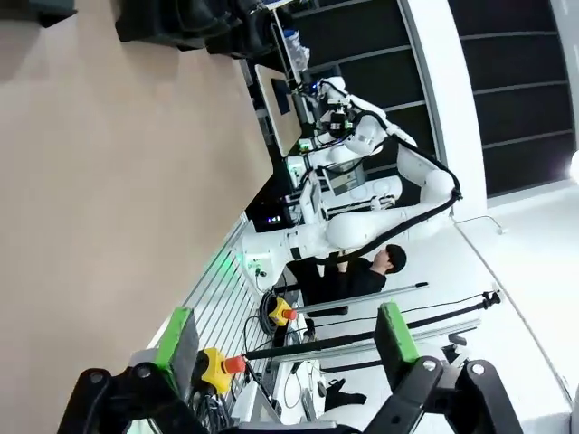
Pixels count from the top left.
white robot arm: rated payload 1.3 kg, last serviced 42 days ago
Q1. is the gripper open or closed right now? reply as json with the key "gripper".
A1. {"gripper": "open"}

Q2. How far does the spot at x=109, y=198 lie from the point of view of this shot?
A2. 35.4 cm

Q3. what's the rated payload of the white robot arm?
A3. the white robot arm's rated payload is 1.3 kg.

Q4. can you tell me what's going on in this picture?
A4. it's a sideways view of a lab or workshop from a gripper camera, with white robot arms, a big beige surface, some cables and a person in black in the background.

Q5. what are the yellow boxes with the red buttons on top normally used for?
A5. they look like emergency stop buttons, which are used to shut a machine down quickly.

